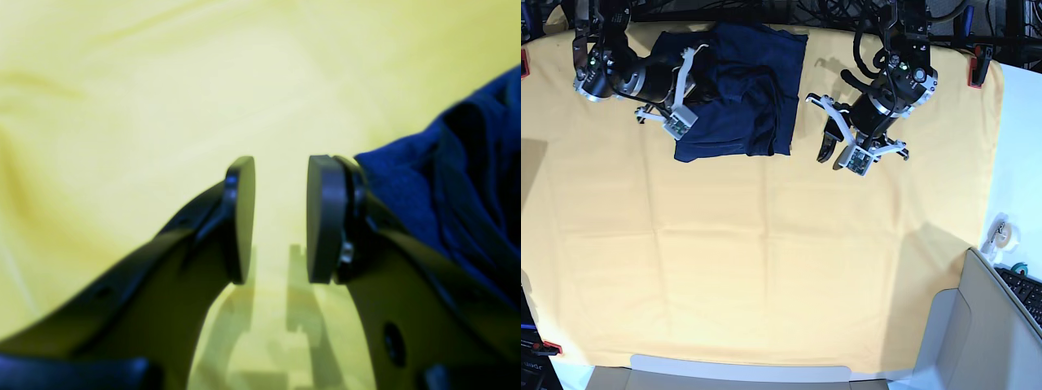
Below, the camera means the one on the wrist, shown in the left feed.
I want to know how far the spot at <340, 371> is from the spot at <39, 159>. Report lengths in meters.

0.253 meters

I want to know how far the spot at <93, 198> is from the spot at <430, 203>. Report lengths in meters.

0.228 meters

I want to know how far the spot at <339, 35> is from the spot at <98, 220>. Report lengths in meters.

0.225 meters

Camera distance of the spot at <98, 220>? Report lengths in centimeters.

21.4 centimeters

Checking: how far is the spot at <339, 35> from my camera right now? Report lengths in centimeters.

22.9 centimeters

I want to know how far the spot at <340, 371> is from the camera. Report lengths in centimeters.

16.7 centimeters

